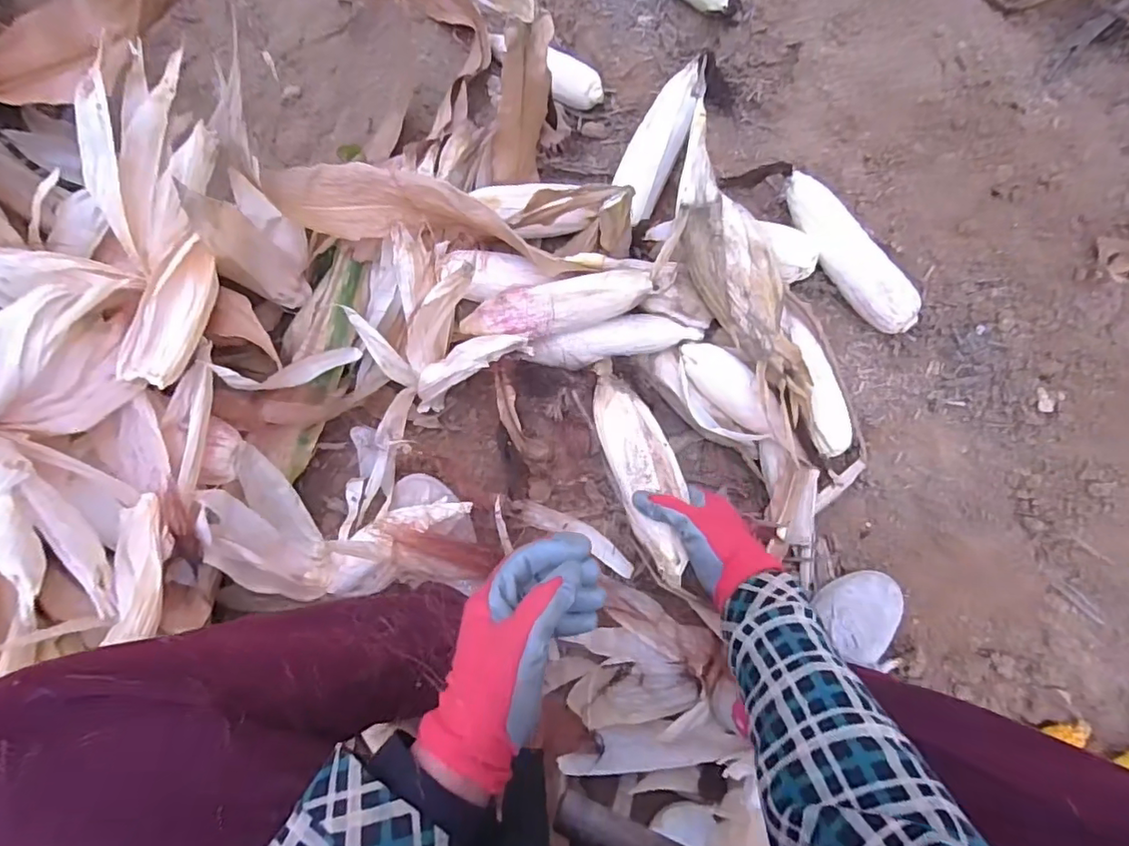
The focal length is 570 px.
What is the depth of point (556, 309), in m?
0.599
